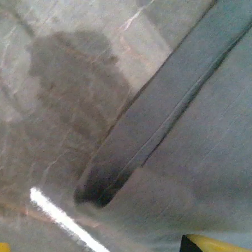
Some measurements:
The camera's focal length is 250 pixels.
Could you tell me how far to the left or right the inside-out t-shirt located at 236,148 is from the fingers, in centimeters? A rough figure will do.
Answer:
The off-center distance of the inside-out t-shirt located at 236,148 from the gripper centerline is 6 centimeters to the right.
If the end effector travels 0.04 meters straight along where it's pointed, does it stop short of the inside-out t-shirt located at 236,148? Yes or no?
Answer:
no
